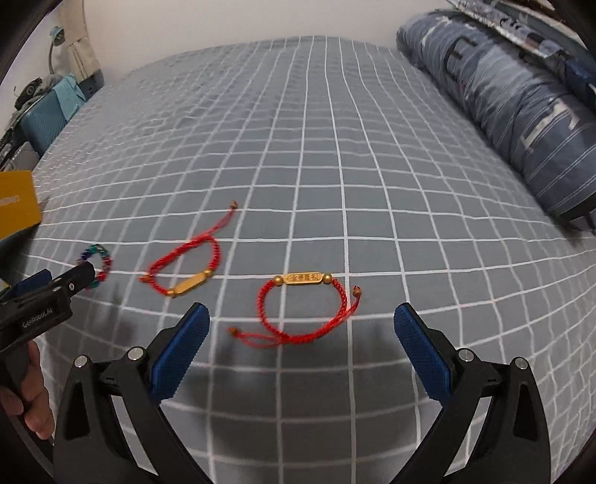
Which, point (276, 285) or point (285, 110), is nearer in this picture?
point (276, 285)

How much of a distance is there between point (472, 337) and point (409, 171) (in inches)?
8.48

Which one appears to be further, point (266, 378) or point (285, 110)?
point (285, 110)

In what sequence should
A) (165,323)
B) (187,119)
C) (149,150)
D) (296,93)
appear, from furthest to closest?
(296,93) > (187,119) > (149,150) > (165,323)

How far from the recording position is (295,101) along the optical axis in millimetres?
396

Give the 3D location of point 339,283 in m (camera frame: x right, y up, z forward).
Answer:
(0.027, -0.032, 0.172)

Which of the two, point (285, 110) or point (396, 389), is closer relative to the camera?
point (396, 389)

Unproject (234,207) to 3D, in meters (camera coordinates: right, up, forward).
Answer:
(-0.070, 0.036, 0.223)

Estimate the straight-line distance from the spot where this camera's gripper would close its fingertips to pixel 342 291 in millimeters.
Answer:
49

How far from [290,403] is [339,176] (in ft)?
0.766

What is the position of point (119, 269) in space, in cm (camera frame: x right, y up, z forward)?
(-18.9, -2.8, 17.7)

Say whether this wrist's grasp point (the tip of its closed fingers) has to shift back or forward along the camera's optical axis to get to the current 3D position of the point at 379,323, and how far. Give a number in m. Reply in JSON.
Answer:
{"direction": "forward", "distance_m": 0.029}

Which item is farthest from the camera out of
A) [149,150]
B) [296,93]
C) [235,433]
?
[296,93]

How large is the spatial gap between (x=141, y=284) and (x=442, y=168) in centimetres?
39.7

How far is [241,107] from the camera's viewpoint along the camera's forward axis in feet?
1.250

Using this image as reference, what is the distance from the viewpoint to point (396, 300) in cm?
16.8

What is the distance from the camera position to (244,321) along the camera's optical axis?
15.8 cm

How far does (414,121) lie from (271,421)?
1.642 ft

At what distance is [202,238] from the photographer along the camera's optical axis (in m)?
0.195

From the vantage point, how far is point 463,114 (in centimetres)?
43.7

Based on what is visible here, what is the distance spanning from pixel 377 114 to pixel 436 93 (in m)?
0.338

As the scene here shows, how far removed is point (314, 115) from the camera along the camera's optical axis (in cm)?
36.0

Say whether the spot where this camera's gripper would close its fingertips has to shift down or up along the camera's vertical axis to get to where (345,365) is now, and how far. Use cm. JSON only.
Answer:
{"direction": "down", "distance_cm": 4.9}

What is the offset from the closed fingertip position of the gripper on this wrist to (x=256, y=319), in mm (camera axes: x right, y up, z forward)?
(-36, -20, 30)

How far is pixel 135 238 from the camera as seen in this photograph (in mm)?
201

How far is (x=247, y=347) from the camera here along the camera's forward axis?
5.79 inches

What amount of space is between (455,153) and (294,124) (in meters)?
0.281
